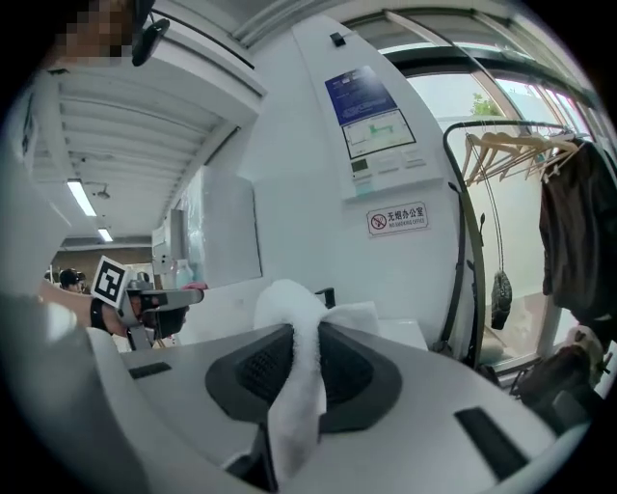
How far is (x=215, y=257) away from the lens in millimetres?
675

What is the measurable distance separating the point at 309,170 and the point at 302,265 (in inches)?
20.83

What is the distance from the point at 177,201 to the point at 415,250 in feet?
10.60

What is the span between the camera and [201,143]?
4.350ft

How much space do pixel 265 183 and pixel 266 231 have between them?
0.33 m

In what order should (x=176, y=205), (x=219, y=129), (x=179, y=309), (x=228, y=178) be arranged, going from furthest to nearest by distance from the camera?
(x=176, y=205), (x=219, y=129), (x=228, y=178), (x=179, y=309)

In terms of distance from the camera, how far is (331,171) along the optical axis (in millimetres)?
681

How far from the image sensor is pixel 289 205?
813 millimetres

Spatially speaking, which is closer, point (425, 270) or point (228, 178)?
point (425, 270)

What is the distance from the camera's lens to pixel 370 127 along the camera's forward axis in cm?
52.8

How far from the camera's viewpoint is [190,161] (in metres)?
1.53

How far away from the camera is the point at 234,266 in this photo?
0.77 meters

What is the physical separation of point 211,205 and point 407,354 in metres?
0.90

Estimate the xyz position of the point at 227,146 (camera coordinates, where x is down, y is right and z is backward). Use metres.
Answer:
(-1.082, -0.840, -1.199)

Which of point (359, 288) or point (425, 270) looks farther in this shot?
point (359, 288)

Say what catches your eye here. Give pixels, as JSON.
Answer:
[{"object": "towel", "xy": [295, 386]}]

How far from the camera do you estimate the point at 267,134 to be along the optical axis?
901 millimetres

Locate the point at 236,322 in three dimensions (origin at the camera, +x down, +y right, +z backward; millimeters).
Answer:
(355, -351, -629)
